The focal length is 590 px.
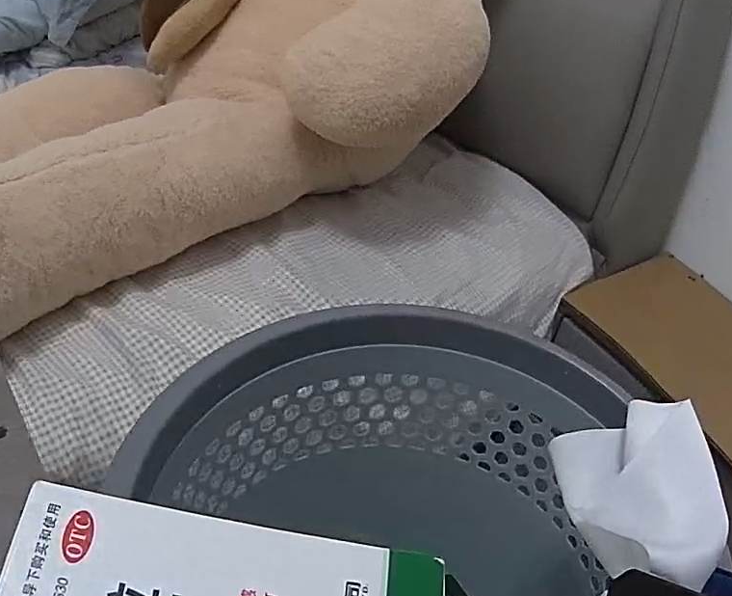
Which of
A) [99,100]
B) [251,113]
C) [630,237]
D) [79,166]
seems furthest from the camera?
[630,237]

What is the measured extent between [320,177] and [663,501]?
51.5cm

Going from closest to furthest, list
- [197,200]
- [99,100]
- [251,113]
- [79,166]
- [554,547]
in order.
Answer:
[554,547]
[79,166]
[197,200]
[251,113]
[99,100]

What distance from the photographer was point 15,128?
0.585m

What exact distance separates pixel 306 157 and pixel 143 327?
0.247m

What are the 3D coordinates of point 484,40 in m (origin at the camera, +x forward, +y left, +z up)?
(0.566, -0.134, 0.266)

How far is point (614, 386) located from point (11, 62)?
3.540 ft

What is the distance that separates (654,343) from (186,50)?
0.665 metres

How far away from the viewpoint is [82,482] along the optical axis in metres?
0.355

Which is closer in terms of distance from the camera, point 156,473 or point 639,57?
point 156,473

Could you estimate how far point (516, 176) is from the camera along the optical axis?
859 millimetres

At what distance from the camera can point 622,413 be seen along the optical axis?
10.64 inches

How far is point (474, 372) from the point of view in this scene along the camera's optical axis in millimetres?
310

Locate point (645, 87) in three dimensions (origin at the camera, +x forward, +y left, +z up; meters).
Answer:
(0.707, -0.391, 0.297)

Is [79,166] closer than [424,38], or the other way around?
[79,166]

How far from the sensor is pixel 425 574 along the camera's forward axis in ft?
0.326

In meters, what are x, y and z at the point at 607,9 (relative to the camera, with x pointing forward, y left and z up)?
(0.705, -0.353, 0.407)

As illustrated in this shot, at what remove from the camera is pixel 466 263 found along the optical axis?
641mm

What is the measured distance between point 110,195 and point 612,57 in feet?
2.188

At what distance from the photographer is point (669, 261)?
2.955ft

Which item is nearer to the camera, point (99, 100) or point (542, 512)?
point (542, 512)

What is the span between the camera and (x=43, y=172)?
422 mm

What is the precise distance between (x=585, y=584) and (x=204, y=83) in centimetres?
62.7
